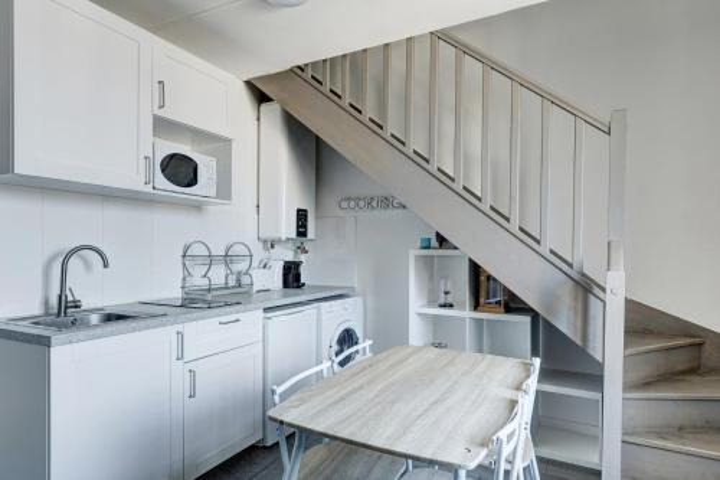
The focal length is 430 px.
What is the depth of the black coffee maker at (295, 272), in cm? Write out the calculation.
Opposite edges: (293, 260), (293, 288)
True span: about 22.8 cm
Span in pixels = 288 - 260 = 28 px
Depth = focal length * true span / span in pixels = 430 * 22.8 / 28 = 350.1 cm
